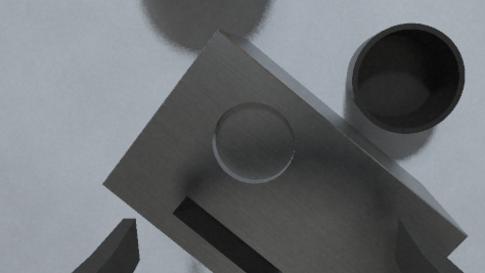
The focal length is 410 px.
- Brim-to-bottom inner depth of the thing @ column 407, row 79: 1.4 inches
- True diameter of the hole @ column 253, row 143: 1.4 inches
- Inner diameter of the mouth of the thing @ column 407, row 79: 1.8 inches
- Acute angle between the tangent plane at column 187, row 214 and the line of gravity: 0 degrees
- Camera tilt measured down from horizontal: 76 degrees
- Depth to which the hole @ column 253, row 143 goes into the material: 0.2 inches
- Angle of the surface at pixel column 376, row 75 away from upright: 90 degrees
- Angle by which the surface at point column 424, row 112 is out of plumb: 1 degree
